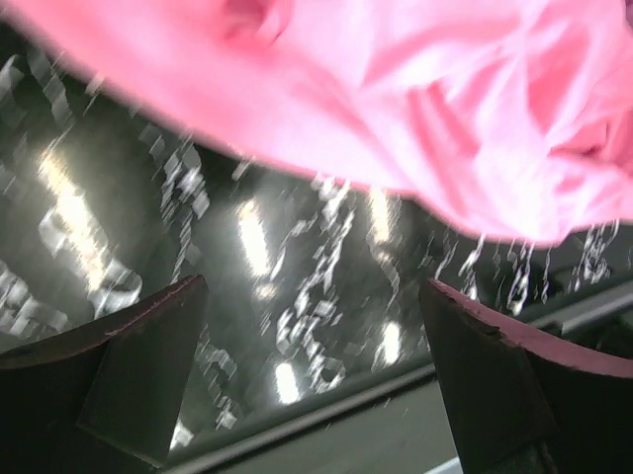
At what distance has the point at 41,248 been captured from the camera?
0.717ft

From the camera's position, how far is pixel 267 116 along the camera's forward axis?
23.8 cm

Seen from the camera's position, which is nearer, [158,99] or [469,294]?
[158,99]

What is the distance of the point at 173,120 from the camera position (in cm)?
22.4

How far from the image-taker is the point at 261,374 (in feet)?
0.988

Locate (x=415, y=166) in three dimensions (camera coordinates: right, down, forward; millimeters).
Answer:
(68, -51, 266)

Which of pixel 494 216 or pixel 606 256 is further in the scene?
pixel 606 256

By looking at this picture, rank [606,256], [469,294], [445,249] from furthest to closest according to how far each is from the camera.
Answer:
1. [606,256]
2. [469,294]
3. [445,249]

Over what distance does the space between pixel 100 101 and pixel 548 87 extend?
0.290 m

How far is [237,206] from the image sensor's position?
0.254 meters

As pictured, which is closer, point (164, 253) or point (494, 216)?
point (164, 253)

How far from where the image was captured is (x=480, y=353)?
97 mm

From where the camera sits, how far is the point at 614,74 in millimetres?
288

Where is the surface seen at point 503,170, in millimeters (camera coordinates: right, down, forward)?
(131, -50, 269)

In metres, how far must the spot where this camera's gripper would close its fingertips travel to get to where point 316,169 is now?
0.134

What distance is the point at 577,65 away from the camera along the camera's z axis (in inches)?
10.54

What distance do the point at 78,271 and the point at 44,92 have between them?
10.1 cm

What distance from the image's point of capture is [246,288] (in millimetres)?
274

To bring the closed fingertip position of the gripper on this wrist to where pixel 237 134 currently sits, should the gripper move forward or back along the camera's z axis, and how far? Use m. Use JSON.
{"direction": "forward", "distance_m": 0.088}

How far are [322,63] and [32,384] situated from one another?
223 mm

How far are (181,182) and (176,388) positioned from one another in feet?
0.485

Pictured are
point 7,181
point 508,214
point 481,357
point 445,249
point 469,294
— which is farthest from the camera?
point 469,294

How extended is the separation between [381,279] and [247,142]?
15.4 centimetres

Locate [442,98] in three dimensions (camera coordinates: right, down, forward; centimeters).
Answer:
(8.0, -9.2, 24.8)

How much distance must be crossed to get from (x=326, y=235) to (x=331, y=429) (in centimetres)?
18.4

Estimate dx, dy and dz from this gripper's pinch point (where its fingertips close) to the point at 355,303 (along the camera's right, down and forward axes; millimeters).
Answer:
(32, 32, 164)

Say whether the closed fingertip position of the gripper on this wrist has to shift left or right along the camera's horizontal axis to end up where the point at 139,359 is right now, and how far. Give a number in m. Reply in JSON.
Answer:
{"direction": "left", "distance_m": 0.043}
